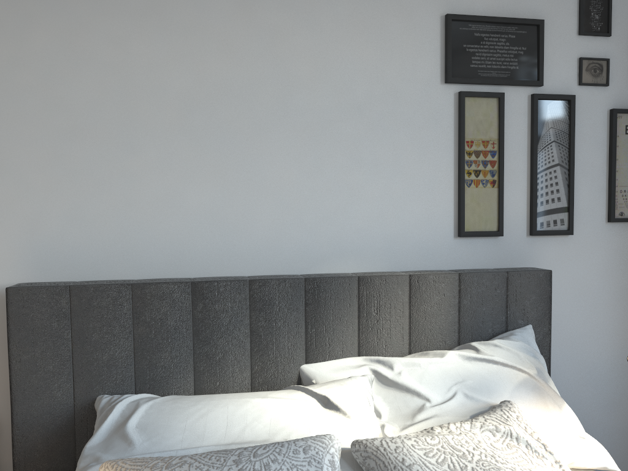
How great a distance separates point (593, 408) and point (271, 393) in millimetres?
1307

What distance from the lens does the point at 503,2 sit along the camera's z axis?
1902mm

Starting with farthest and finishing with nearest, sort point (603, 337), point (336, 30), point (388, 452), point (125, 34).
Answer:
point (603, 337) → point (336, 30) → point (125, 34) → point (388, 452)

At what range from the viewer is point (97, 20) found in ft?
5.45

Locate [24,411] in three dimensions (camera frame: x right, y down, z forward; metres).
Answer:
(-0.81, 0.46, 1.52)

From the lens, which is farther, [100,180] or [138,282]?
[100,180]

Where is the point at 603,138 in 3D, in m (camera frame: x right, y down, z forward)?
(1.07, -0.39, 2.00)

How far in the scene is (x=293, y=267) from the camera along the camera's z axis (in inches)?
71.3

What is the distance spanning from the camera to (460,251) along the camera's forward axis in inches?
75.5

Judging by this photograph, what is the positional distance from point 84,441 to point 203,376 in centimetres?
38

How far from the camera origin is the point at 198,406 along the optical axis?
144 centimetres

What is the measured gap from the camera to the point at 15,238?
5.41 feet

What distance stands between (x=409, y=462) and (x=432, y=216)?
0.95 metres

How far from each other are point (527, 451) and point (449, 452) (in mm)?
214

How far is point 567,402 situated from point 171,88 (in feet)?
5.88

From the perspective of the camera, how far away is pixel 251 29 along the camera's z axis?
1.75 metres

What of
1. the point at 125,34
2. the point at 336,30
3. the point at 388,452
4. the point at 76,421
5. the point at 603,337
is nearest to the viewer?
the point at 388,452

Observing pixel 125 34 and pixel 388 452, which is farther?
pixel 125 34

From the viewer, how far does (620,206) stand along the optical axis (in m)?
2.02

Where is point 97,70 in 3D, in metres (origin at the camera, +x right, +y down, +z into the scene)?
(-0.67, -0.54, 1.67)

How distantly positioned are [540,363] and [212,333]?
98 cm

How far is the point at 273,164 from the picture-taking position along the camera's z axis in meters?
1.78

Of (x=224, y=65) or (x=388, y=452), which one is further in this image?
(x=224, y=65)
